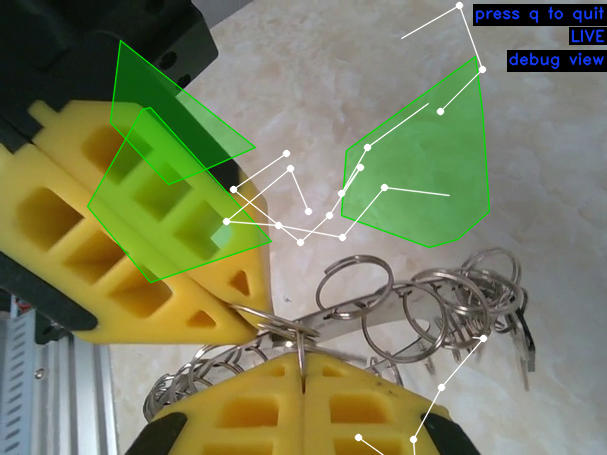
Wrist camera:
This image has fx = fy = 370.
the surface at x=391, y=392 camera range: 7.0 cm.
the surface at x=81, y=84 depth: 6.9 cm.
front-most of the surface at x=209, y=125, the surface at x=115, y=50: The surface at x=115, y=50.
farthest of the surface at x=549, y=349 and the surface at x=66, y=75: The surface at x=549, y=349.
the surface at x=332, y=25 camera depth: 44.2 cm.
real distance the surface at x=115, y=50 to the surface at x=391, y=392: 8.3 cm.
